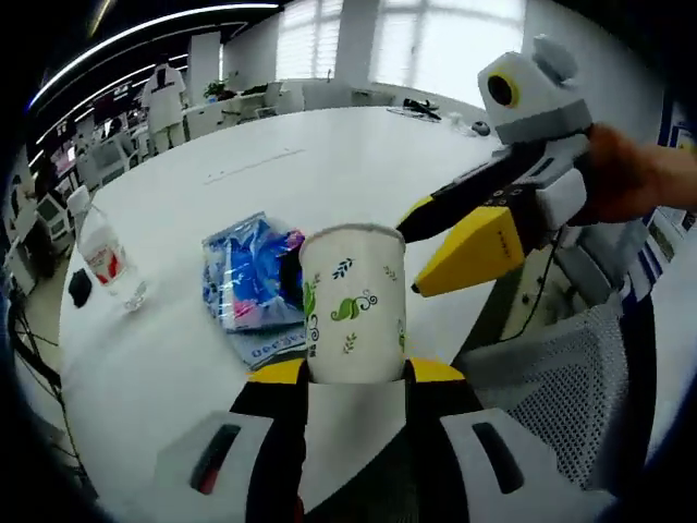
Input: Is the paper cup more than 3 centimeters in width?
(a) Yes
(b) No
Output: a
